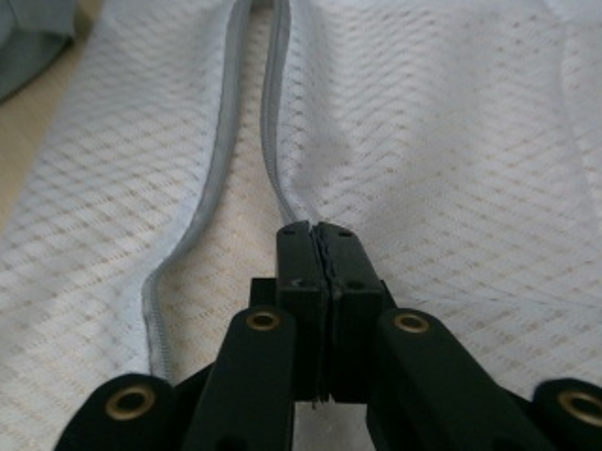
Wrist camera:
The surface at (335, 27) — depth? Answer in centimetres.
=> 17.0 cm
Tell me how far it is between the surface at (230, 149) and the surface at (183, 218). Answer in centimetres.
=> 3.0 cm
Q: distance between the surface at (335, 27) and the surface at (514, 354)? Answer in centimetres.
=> 13.7 cm
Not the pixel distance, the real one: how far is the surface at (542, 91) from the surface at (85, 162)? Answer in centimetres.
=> 17.1 cm
